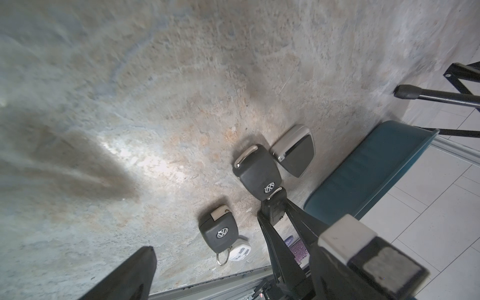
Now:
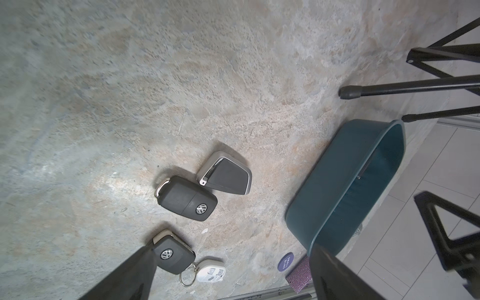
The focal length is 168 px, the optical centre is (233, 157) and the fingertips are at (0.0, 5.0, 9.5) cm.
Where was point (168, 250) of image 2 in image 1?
[225, 229]
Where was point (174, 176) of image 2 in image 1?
[259, 146]
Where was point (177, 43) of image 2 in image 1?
out of view
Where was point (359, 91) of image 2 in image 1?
[419, 93]
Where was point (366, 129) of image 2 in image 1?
[407, 133]
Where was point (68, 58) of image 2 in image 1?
out of view
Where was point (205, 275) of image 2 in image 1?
[236, 254]
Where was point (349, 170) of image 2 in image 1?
[387, 171]
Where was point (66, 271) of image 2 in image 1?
[110, 244]
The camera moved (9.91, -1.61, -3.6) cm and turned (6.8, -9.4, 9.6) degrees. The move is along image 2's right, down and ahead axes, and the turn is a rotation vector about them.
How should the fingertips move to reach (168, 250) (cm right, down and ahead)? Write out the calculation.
Match in image 1: (225, 229)
Lens distortion: small
With the camera's turn undone = (225, 229) rotated by (-6.8, 9.4, -9.6) degrees = (268, 253)
Shift in x = 268 - 168 = 100 px
Pixels from centre = 268 - 233 = 35 px
Depth = (focal length · move right - pixels from centre · move ahead) / shift = (168 · 9.91 - 35 · (-3.6)) / 100 = (1664.88 - (-126)) / 100 = 1790.88 / 100 = 17.9 cm
Right of the camera ≈ -6.9 cm
Down from the camera ≈ 9.3 cm
Offset = (right, down, depth) - fingertips = (-6.9, 9.3, 17.9) - (0.0, 5.0, 9.5) = (-6.9, 4.3, 8.4) cm
Between the fingers? no
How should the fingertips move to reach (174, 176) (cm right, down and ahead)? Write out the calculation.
Match in image 1: (259, 146)
Lens distortion: small
With the camera's turn undone = (259, 146) rotated by (-6.8, 9.4, -9.6) degrees = (287, 159)
Shift in x = 287 - 174 = 113 px
Pixels from centre = 287 - 233 = 54 px
Depth = (focal length · move right - pixels from centre · move ahead) / shift = (168 · 9.91 - 54 · (-3.6)) / 113 = (1664.88 - (-194.4)) / 113 = 1859.28 / 113 = 16.5 cm
Right of the camera = (x - centre x) · depth / focal length = (174 - 233) · 16.5 / 168 = -5.8 cm
Down from the camera = (y - centre y) · depth / focal length = (176 - 157) · 16.5 / 168 = 1.9 cm
Offset = (right, down, depth) - fingertips = (-5.8, 1.9, 16.5) - (0.0, 5.0, 9.5) = (-5.8, -3.1, 7.0) cm
Between the fingers? no
